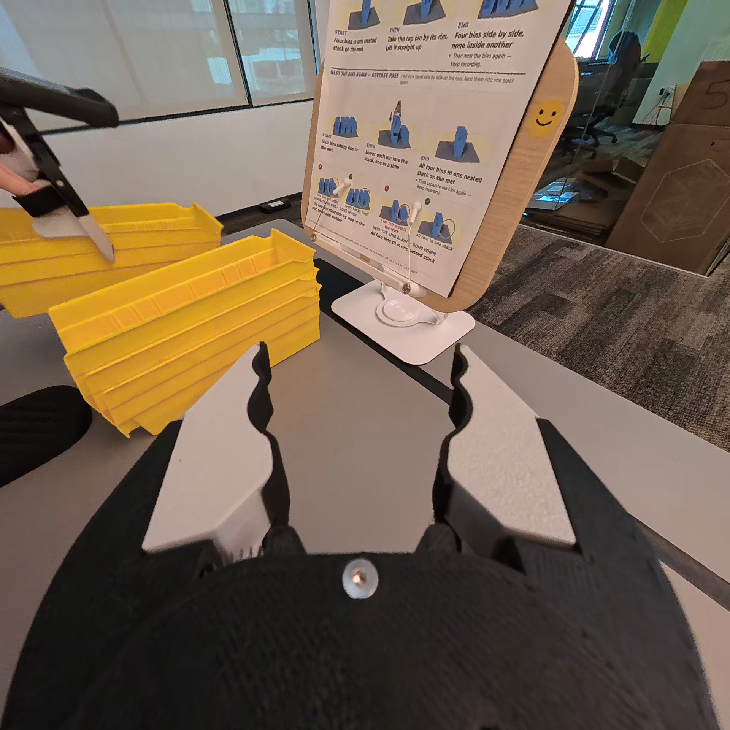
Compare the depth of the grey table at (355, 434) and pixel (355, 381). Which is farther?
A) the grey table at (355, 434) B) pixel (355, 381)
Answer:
B)
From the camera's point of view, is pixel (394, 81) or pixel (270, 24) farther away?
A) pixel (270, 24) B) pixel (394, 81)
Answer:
A)
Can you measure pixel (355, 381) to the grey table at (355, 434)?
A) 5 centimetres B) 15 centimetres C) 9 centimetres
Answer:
C)
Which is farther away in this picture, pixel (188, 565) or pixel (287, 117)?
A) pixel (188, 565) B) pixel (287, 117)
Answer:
B)
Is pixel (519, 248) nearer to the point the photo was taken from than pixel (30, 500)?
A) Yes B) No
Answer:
B)
